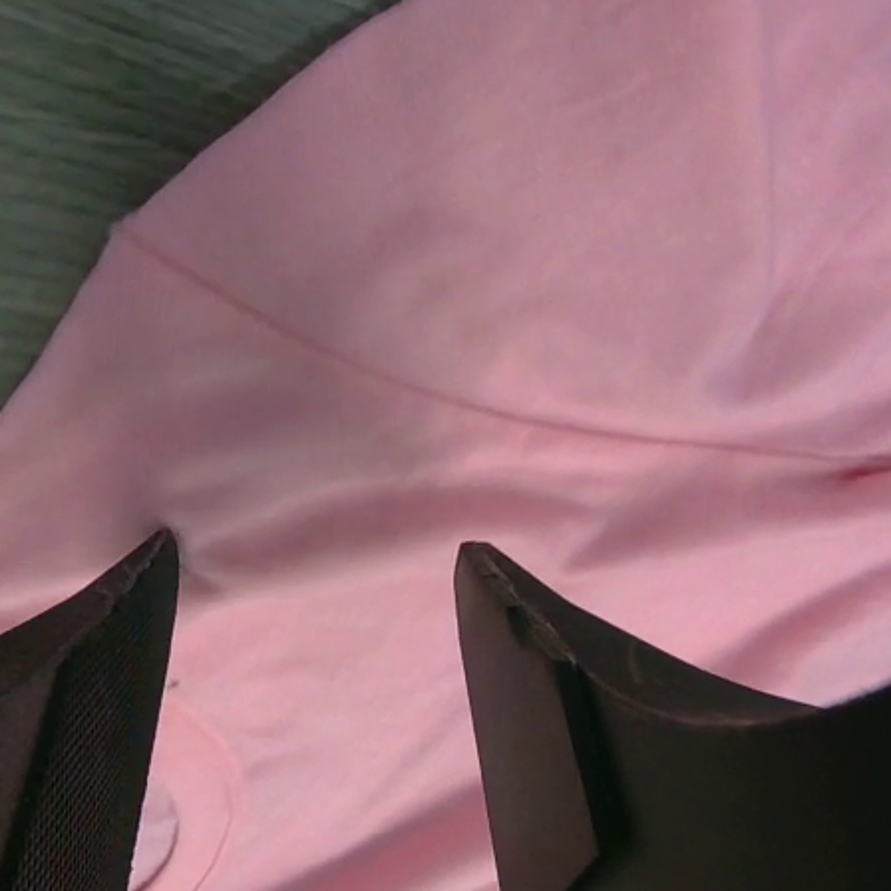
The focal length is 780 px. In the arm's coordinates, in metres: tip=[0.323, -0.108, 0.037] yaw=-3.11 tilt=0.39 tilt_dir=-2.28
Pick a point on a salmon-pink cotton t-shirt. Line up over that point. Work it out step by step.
Salmon-pink cotton t-shirt: at (583, 277)
Where the gripper would land: (300, 497)
Offset right in the image ≈ 0.057 m
Offset up in the image ≈ 0.043 m
Image right, in the arm's axes = (cos(yaw), sin(yaw)) = (cos(-3.11), sin(-3.11)) = (-1.000, -0.032)
Image up, in the arm's axes = (-sin(yaw), cos(yaw)) = (0.032, -1.000)
Move = offset right × image right + offset up × image up = 0.057 × (-1.000, -0.032) + 0.043 × (0.032, -1.000) = (-0.056, -0.045) m
New position = tip + move = (0.323, -0.108) + (-0.056, -0.045) = (0.267, -0.153) m
Length of the move = √((-0.056)² + (-0.045)²) = 0.072 m
Lined up to begin with (within 0.02 m)? 0.072 ≥ 0.02, so no
